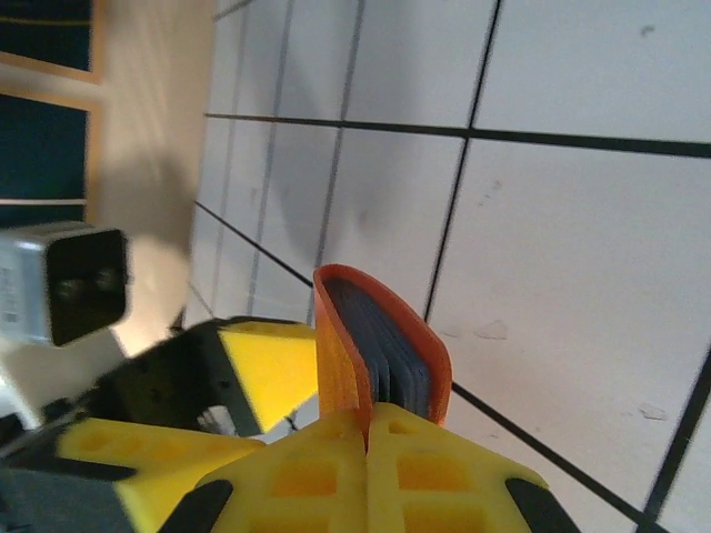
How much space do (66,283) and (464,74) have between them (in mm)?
173

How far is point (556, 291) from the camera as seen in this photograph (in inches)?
5.66

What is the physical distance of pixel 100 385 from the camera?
0.177 m

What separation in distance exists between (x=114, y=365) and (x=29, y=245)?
2.57 inches

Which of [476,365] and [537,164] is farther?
[476,365]

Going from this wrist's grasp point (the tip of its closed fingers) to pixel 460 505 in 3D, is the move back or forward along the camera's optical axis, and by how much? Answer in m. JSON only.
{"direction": "back", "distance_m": 0.036}

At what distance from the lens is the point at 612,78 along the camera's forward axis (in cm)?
13.0

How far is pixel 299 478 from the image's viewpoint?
7.2 cm

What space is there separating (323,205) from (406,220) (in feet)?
0.258

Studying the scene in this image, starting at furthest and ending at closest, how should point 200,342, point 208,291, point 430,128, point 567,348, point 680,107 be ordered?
point 208,291 → point 200,342 → point 430,128 → point 567,348 → point 680,107

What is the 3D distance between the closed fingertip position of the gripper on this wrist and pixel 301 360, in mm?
119

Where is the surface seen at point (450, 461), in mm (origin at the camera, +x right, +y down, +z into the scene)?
(15, 30, 69)

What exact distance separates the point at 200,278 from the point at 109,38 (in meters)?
0.295

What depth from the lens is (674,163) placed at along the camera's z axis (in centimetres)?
11.6

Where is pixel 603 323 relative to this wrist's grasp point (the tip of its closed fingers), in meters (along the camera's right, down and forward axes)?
(0.073, -0.019, 0.038)

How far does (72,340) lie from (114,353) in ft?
0.122

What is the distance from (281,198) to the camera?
0.321 metres

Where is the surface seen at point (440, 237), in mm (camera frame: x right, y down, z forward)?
(36, -15, 188)

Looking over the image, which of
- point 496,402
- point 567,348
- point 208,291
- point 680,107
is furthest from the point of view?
point 208,291

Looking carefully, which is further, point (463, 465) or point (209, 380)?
point (209, 380)

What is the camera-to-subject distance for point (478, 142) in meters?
0.171

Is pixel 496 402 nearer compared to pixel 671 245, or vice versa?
pixel 671 245

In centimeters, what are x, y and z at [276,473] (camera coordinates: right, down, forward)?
(-1.2, 3.2, 6.9)

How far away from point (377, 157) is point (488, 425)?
0.137m

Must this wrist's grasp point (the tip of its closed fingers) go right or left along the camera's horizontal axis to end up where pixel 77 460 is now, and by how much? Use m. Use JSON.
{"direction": "left", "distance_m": 0.078}

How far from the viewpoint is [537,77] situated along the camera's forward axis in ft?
0.492

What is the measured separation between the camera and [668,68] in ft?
0.386
